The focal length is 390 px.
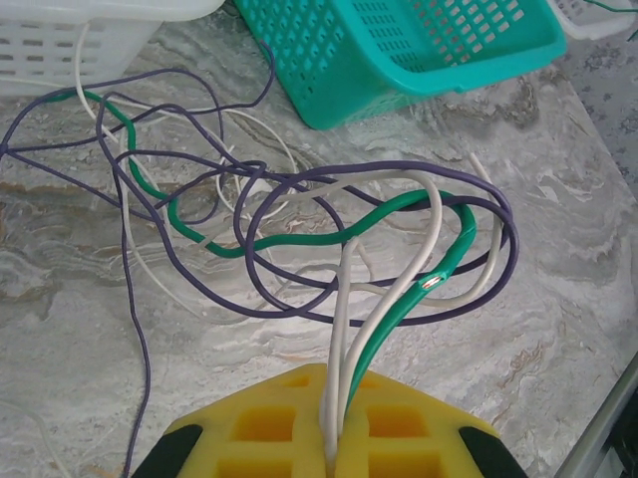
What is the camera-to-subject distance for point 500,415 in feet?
0.973

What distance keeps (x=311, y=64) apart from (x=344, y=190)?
0.090 m

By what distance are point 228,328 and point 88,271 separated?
0.076 metres

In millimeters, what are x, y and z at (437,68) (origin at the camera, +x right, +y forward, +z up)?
(116, 398, 176)

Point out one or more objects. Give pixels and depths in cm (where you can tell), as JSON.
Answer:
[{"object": "teal plastic lattice basket", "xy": [399, 50], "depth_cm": 38.2}, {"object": "cables", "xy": [299, 235]}]

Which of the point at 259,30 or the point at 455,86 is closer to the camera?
the point at 455,86

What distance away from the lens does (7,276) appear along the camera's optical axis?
17.5 cm

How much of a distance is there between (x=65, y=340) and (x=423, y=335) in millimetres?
221

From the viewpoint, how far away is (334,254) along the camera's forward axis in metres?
0.269

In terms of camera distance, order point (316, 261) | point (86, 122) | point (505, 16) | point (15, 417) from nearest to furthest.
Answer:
point (15, 417)
point (86, 122)
point (316, 261)
point (505, 16)

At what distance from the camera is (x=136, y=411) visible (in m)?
0.183

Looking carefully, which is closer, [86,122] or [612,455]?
[86,122]

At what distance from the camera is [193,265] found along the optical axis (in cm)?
21.8

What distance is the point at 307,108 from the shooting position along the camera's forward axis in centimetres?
27.6

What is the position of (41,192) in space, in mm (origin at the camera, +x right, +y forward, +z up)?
(-140, 192, 23)

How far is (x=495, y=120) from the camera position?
1.442ft

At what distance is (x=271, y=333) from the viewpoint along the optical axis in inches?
8.99

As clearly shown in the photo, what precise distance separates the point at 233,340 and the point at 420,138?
24.8cm
